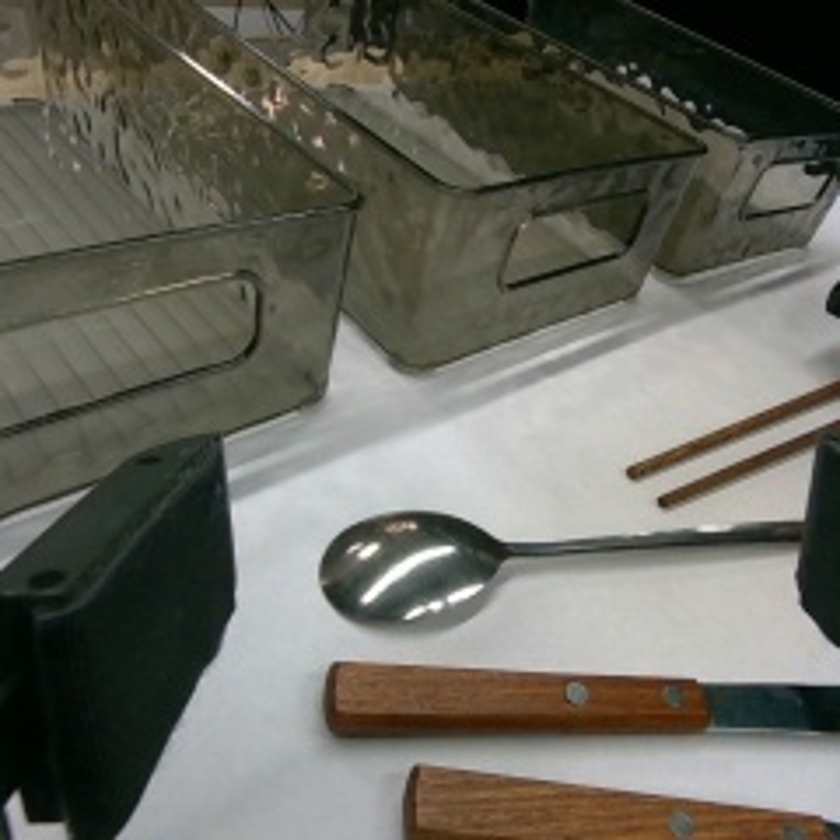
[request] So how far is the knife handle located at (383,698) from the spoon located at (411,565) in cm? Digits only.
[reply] 4.8
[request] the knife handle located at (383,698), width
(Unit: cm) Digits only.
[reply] 1.3
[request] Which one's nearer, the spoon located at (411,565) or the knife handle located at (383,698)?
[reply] knife handle
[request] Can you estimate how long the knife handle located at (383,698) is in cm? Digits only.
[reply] 9.6
